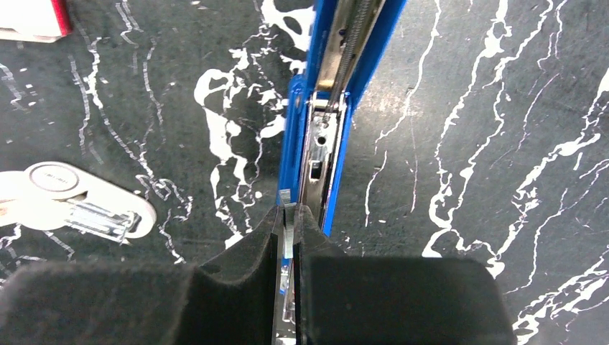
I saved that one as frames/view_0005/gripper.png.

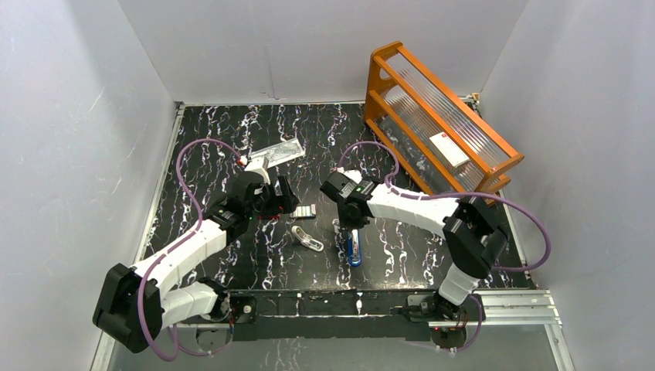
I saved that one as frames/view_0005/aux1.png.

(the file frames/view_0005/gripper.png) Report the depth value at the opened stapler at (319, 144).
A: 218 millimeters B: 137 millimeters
B
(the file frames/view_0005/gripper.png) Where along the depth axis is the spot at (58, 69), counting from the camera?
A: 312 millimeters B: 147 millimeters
B
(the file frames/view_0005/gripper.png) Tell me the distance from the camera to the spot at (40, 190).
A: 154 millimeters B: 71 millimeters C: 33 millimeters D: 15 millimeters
A
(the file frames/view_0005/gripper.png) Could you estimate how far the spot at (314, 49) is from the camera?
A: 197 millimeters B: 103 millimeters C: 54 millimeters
B
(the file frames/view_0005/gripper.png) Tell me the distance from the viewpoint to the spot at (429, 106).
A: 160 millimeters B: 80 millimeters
A
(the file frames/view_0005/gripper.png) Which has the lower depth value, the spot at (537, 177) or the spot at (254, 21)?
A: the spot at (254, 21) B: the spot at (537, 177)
A
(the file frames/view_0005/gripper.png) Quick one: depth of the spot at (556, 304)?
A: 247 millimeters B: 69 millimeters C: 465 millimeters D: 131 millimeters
A
